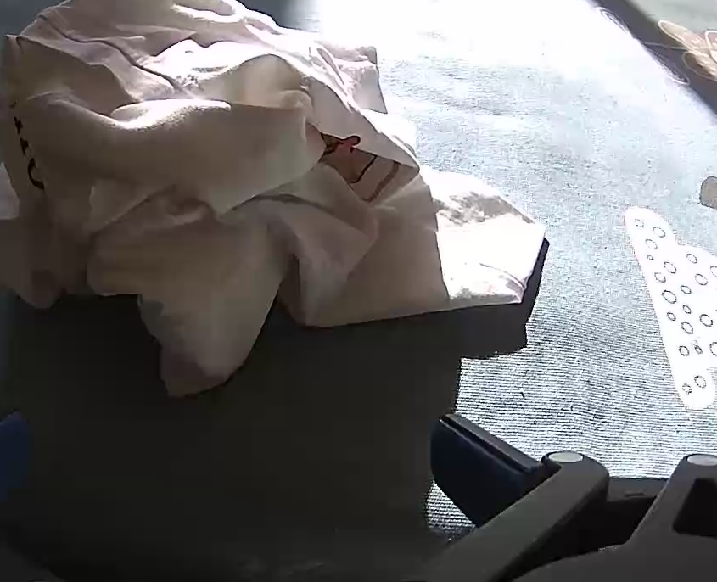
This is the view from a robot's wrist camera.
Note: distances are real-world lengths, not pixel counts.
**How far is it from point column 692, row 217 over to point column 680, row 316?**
Around 3.4 inches

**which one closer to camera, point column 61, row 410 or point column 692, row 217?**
Point column 61, row 410

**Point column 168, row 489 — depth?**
Around 9.2 inches

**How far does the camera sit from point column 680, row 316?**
Around 12.7 inches

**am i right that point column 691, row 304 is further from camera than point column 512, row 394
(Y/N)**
Y

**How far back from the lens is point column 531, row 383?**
Around 11.3 inches

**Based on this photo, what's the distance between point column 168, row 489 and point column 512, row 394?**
Around 6.1 inches

